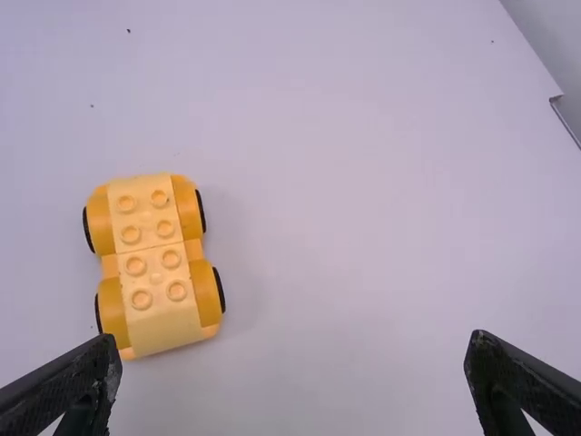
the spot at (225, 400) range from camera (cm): 19.1
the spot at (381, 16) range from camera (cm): 33.5
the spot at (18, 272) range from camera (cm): 18.8
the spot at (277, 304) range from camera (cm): 21.6
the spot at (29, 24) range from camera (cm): 24.1
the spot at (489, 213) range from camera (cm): 28.3
